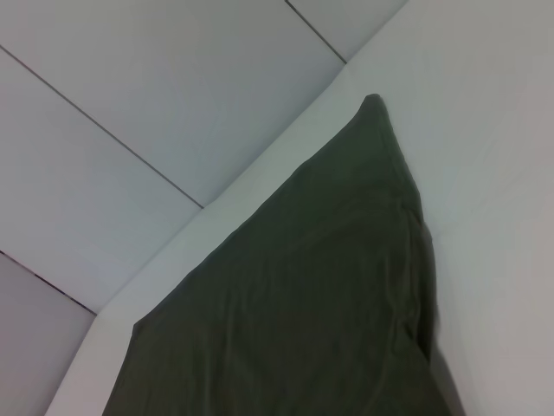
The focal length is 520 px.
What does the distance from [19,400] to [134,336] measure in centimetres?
33.5

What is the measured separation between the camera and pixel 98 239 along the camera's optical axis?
109.6 centimetres

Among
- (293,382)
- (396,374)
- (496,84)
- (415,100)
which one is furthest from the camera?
(415,100)

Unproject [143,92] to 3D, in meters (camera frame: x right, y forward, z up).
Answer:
(-0.247, 0.938, 0.208)

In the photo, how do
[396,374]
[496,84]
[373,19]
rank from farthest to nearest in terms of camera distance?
[373,19]
[496,84]
[396,374]

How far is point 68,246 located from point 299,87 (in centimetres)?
58.8

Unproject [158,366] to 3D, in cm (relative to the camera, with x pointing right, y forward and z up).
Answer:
(-15.2, 65.0, -19.3)

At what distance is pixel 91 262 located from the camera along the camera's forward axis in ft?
3.689

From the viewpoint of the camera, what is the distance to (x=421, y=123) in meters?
0.514

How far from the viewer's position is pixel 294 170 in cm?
74.4

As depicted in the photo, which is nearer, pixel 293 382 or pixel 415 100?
pixel 293 382

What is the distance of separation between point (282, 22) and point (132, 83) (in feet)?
0.938

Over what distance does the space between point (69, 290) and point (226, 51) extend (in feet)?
2.100

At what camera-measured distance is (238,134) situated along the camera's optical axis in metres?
0.972

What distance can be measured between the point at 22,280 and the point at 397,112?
0.897m

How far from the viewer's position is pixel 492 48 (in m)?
0.500

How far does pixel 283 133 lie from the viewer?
37.38 inches

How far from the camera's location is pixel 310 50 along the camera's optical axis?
0.894m

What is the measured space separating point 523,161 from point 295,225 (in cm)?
28.5

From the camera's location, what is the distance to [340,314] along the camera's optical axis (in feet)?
1.302

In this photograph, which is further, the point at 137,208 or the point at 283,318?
the point at 137,208

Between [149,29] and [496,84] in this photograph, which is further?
[149,29]

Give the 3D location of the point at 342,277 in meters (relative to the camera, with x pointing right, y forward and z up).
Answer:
(0.049, 0.430, -0.056)
